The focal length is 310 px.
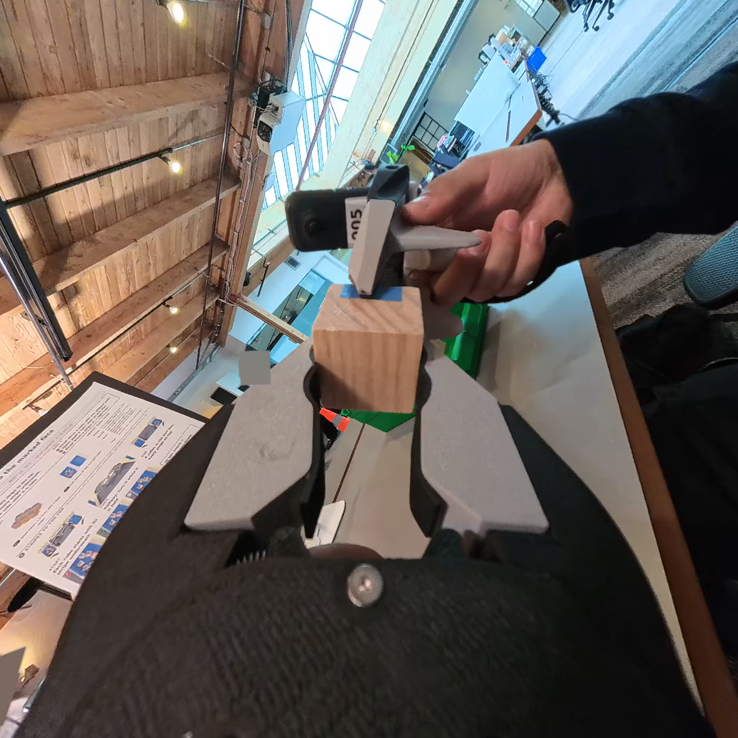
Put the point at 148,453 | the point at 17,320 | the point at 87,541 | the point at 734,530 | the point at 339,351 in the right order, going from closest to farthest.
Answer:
1. the point at 339,351
2. the point at 734,530
3. the point at 87,541
4. the point at 148,453
5. the point at 17,320

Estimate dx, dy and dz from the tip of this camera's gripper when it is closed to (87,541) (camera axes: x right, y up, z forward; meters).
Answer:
(-0.421, -0.273, 0.311)

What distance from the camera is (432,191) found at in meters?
0.17

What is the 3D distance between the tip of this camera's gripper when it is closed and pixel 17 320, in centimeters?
435.9

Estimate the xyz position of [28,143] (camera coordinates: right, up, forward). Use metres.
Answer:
(-2.147, 1.423, 1.951)

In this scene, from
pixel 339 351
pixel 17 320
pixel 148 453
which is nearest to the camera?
pixel 339 351

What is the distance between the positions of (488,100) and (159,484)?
3.90 meters

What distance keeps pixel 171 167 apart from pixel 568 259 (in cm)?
473.6

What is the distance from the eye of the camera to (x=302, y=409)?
0.299 ft

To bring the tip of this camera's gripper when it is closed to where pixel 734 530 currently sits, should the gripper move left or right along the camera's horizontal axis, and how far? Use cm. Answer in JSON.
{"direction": "right", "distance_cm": 31.6}

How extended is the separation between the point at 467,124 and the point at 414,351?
12.735 ft

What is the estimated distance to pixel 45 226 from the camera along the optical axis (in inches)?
105.53

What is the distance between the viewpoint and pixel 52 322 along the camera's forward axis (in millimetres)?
2730

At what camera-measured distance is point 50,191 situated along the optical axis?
8.129 feet

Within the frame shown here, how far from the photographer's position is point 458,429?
0.279ft

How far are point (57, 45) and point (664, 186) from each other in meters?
3.57

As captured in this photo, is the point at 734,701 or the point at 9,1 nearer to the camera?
the point at 734,701

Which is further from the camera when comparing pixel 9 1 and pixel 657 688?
pixel 9 1

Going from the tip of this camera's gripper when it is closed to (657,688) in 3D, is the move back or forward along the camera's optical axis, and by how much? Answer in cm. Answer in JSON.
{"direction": "back", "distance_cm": 11.0}

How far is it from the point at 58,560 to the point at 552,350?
72.1 cm

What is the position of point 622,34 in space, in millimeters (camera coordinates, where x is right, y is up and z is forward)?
(2669, 3514, 3256)

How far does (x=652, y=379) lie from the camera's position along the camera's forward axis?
0.73m

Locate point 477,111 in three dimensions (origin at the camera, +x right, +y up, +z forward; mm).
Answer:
(1026, 2436, 2926)

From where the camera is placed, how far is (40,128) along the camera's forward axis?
2029 mm

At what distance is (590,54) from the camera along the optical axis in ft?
12.46

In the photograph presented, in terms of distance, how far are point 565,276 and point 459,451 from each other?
0.41 metres

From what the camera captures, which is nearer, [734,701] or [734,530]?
[734,701]
